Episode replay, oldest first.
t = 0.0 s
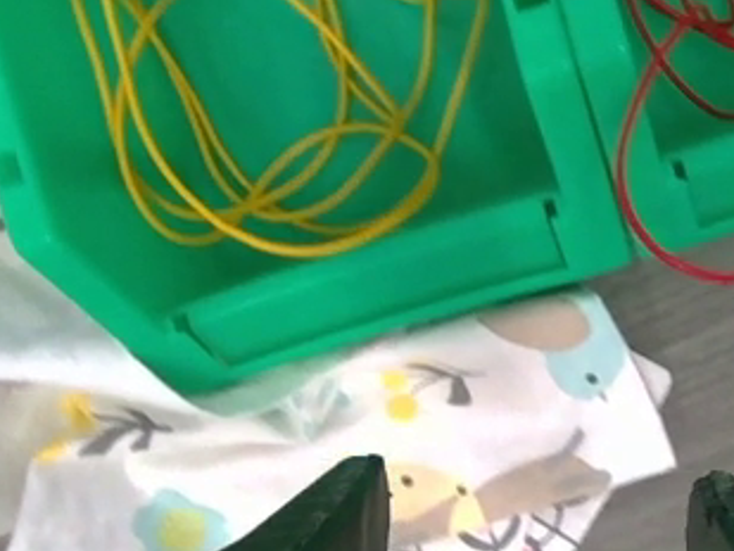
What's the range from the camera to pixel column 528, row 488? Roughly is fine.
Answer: Roughly 11 inches
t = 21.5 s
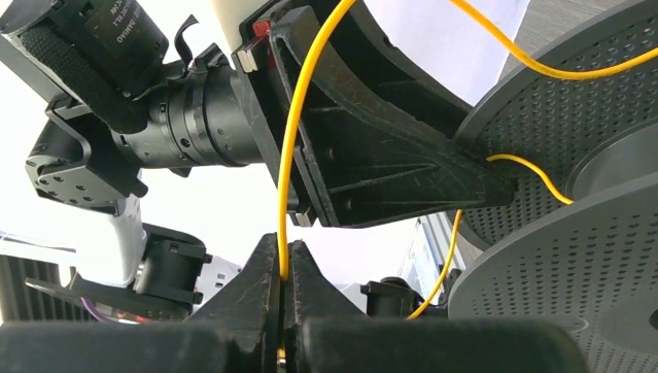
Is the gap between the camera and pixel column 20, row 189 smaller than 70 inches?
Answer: Yes
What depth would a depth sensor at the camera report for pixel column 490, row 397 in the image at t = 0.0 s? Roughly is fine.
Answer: Roughly 11 inches
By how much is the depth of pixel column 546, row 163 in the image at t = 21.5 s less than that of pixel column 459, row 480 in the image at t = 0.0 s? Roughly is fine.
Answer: 3 inches
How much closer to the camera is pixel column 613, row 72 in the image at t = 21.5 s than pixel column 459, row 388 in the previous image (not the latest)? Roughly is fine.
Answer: 4 inches
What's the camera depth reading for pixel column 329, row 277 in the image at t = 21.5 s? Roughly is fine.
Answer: Roughly 36 inches
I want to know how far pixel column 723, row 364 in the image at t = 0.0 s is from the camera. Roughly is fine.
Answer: Roughly 10 inches
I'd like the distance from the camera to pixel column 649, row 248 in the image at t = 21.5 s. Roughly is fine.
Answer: Roughly 5 inches
